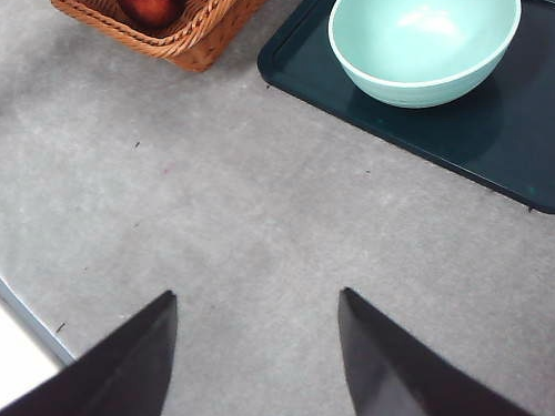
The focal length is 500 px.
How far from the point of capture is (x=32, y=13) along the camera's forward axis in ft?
1.790

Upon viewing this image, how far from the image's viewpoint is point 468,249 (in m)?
0.317

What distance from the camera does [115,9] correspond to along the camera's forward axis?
19.39 inches

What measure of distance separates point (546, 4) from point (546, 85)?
7.6 cm

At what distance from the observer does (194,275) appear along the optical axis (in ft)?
1.163

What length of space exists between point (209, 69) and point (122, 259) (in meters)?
0.184

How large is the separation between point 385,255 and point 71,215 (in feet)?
0.828

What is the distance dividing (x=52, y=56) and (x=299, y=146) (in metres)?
0.299

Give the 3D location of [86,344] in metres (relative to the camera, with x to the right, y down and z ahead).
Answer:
(-0.135, 0.096, 0.353)

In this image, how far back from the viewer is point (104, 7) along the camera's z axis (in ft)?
1.600

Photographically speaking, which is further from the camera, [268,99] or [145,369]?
[268,99]

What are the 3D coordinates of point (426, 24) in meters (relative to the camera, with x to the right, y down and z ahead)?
(0.114, -0.141, 0.385)

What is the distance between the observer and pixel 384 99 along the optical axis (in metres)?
0.339

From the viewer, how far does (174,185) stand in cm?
39.4

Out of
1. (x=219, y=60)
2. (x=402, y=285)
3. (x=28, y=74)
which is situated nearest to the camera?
(x=402, y=285)

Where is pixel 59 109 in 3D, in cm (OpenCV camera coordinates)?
(-20.8, -9.4, 46.7)

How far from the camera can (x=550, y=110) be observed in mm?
340

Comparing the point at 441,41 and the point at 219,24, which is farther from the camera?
the point at 219,24

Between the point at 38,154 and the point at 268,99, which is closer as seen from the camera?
the point at 268,99

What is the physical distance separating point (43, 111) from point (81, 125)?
5.3 centimetres

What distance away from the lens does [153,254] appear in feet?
1.215

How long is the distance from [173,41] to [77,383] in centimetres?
33.9

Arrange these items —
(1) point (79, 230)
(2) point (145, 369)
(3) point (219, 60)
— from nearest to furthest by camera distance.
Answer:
1. (2) point (145, 369)
2. (1) point (79, 230)
3. (3) point (219, 60)
